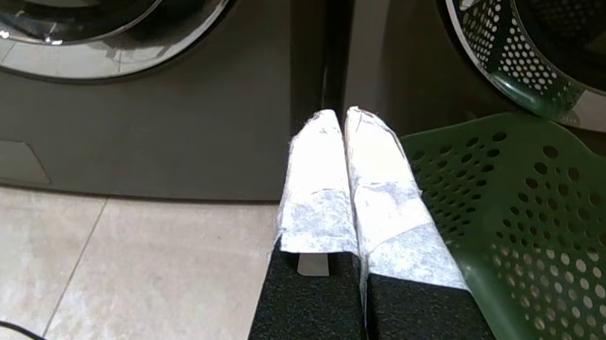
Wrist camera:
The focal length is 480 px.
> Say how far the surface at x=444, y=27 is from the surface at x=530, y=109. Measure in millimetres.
It's about 156mm.
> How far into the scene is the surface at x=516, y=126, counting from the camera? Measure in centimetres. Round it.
Roughly 60cm from the viewpoint.
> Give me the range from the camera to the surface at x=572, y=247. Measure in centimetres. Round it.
That's 62cm.
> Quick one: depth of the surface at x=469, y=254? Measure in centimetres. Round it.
The surface at x=469, y=254 sits about 79cm away.
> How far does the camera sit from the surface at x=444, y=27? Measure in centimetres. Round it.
Somewhere near 52cm.
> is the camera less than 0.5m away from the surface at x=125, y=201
no
